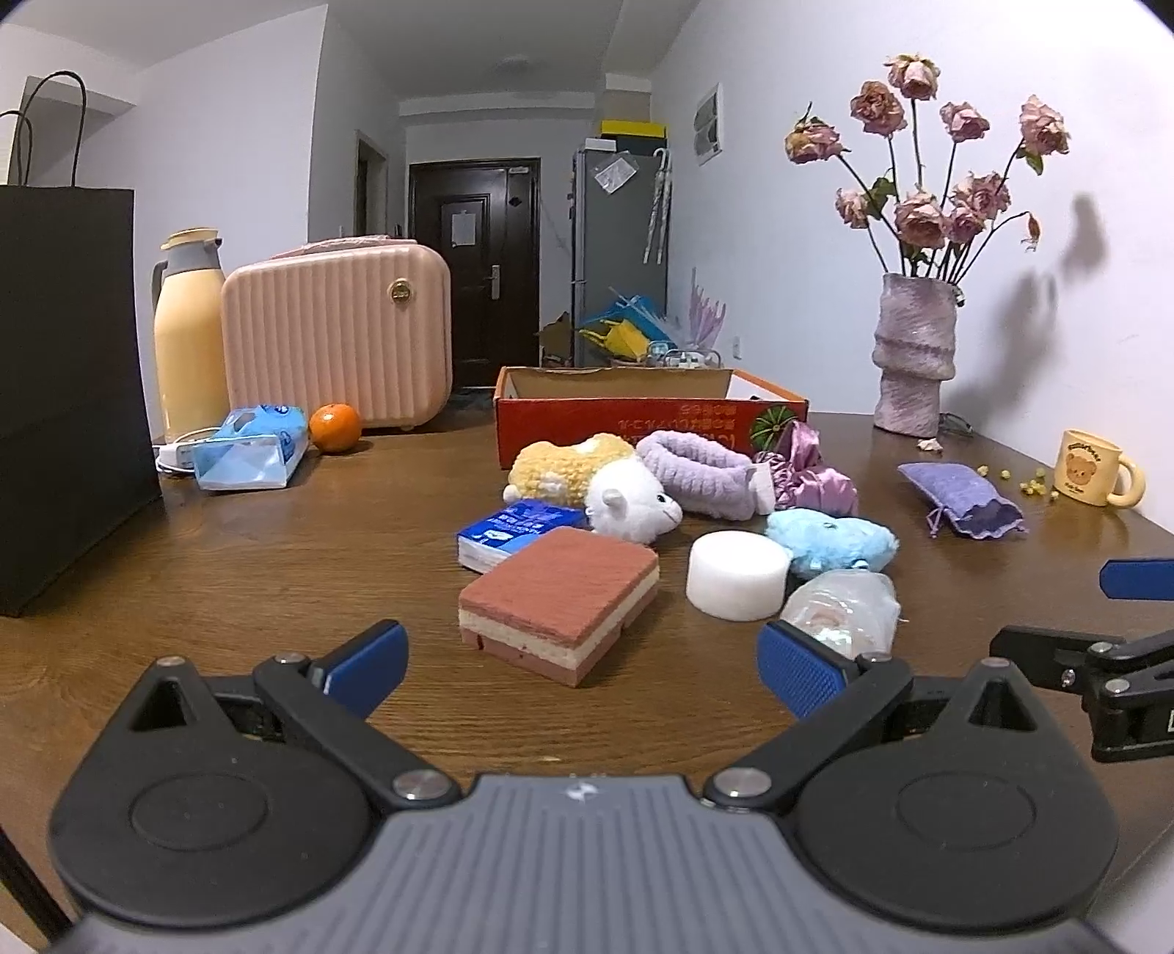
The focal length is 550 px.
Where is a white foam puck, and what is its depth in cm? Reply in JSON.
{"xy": [738, 573], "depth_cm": 28.8}
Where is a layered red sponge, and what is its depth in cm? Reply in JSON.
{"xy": [562, 602], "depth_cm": 25.7}
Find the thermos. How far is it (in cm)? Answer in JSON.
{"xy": [188, 331], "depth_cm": 57.4}
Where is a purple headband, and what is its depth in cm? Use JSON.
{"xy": [698, 470], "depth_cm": 40.6}
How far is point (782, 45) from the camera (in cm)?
125.7
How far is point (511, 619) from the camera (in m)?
0.247
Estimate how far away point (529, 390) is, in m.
0.725
